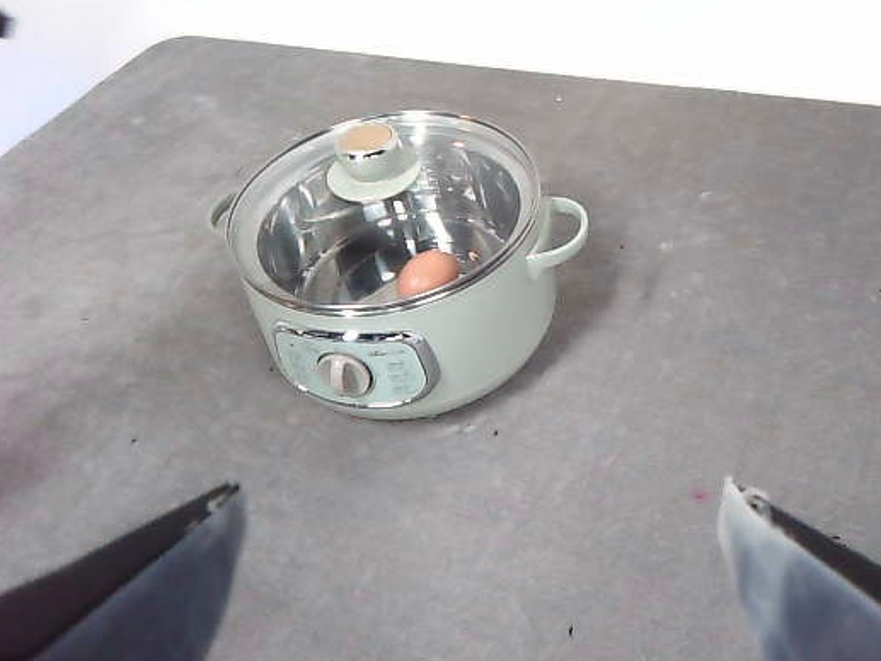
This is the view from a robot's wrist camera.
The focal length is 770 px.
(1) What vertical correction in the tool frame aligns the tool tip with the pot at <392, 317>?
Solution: Move 87 millimetres down.
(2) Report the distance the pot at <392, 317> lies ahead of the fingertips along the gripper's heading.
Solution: Approximately 363 millimetres.
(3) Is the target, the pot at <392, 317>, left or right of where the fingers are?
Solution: Going by the photo, left.
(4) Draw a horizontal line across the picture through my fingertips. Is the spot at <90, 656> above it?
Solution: No.
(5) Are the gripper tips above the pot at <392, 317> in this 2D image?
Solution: No.
